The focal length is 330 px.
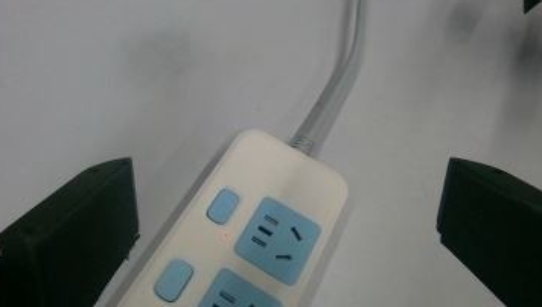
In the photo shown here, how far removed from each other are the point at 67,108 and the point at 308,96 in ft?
0.549

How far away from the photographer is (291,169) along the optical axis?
0.609 feet

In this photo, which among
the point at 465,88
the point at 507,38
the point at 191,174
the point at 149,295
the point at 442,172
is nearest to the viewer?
the point at 149,295

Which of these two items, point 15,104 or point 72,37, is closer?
point 15,104

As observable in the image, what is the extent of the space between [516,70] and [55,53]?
367 millimetres

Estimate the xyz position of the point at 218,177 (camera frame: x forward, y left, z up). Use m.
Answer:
(0.179, 0.029, -0.013)

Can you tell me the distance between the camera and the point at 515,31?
30.4 cm

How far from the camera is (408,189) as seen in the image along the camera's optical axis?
8.76 inches

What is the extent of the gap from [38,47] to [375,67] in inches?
10.04

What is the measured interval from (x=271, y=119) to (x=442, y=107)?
0.133 metres

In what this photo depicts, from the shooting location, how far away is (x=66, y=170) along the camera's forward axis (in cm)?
19.8

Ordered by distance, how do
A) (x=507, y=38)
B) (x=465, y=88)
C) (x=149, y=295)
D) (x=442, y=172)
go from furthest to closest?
(x=507, y=38)
(x=465, y=88)
(x=442, y=172)
(x=149, y=295)

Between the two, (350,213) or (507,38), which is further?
(507,38)

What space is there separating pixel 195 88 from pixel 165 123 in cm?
3.5

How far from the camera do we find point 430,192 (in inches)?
8.80

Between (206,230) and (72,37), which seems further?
(72,37)

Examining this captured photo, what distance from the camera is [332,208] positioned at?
0.179 meters

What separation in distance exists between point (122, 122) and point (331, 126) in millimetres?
143

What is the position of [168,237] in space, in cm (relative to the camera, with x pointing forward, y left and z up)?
(16.2, 5.1, -4.2)

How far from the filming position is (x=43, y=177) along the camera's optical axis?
7.66 inches

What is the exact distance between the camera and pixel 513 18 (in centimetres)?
31.0

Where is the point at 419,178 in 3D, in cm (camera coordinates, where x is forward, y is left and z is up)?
(22.7, -10.0, -1.7)

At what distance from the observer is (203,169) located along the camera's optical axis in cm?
21.0
